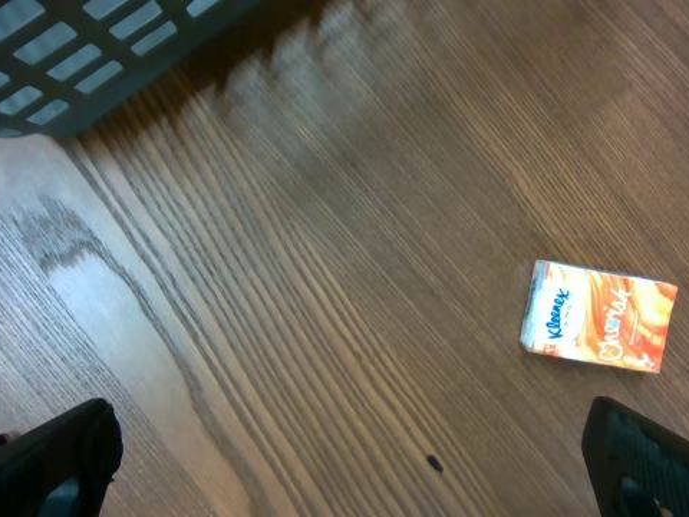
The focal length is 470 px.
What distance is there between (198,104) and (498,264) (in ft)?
0.70

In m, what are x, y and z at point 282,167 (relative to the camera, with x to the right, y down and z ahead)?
(-0.039, -0.057, 0.294)

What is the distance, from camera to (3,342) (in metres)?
0.30

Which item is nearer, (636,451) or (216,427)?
(636,451)

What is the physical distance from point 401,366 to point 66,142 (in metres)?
0.26

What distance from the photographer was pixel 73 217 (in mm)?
301

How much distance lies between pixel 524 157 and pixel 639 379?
15.3 centimetres

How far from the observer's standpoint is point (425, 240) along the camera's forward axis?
0.29m

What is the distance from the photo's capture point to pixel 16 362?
301mm

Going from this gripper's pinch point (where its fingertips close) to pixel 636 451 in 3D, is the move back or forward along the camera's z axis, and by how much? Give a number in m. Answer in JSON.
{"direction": "back", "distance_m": 0.018}

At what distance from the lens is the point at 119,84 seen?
271mm

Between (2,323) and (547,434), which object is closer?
(547,434)

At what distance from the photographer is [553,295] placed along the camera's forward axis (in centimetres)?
25.6

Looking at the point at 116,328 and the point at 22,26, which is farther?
the point at 116,328

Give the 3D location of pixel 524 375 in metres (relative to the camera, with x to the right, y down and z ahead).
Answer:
(0.111, 0.072, 0.283)

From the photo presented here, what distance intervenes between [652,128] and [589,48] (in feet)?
0.21

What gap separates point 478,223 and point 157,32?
0.21m

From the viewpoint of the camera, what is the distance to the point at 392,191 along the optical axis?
0.952ft

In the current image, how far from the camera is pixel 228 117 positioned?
0.30m

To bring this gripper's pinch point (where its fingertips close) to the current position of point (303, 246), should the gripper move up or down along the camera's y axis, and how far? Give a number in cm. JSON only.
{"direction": "up", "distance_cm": 4.2}

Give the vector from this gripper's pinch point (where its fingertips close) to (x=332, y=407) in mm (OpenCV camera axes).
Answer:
(-8, 58, 194)

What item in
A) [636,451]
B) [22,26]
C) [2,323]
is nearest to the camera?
[636,451]

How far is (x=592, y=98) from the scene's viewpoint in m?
0.28

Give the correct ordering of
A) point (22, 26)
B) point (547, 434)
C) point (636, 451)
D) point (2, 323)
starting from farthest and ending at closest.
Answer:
point (2, 323), point (547, 434), point (22, 26), point (636, 451)

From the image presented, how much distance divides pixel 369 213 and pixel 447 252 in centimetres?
5.4

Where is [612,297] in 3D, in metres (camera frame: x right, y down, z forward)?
(0.147, 0.022, 0.252)

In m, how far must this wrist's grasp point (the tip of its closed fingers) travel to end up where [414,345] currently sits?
0.20
